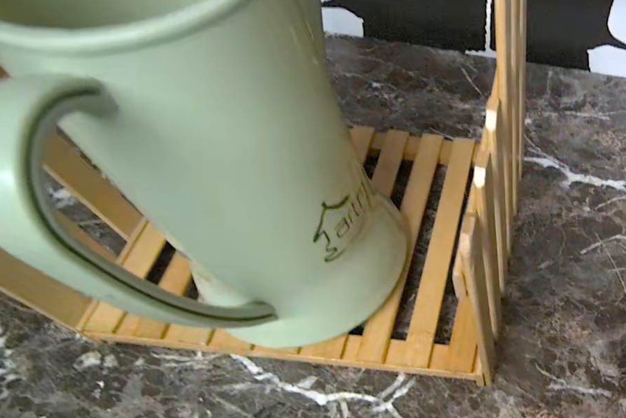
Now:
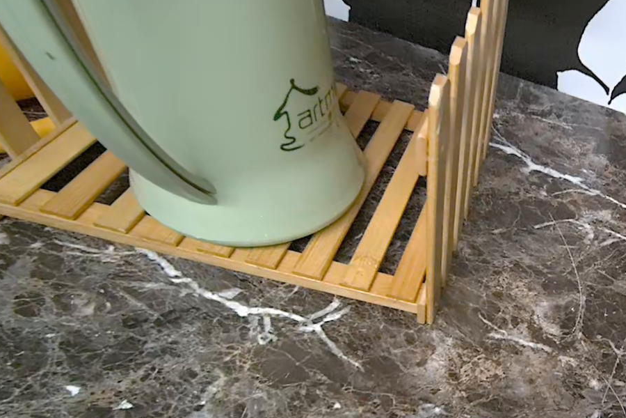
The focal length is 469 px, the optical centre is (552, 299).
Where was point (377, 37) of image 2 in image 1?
[395, 50]
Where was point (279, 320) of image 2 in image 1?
[355, 404]
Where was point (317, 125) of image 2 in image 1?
[354, 225]
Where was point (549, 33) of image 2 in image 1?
[575, 12]
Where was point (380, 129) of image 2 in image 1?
[414, 173]
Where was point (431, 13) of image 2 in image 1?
[446, 10]
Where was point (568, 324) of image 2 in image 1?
out of view
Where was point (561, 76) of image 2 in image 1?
[592, 53]
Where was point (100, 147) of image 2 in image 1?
[168, 253]
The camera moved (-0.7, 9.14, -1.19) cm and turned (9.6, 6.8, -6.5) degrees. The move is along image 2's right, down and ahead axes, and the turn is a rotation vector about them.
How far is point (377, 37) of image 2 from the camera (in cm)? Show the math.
In image 1: (395, 50)
Lens distortion: small, but non-square pixels can throw off triangulation
Depth ≈ 52.5 cm
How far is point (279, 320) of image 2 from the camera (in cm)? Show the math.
In image 1: (355, 404)
Lens distortion: small, but non-square pixels can throw off triangulation
Depth ≈ 31.1 cm
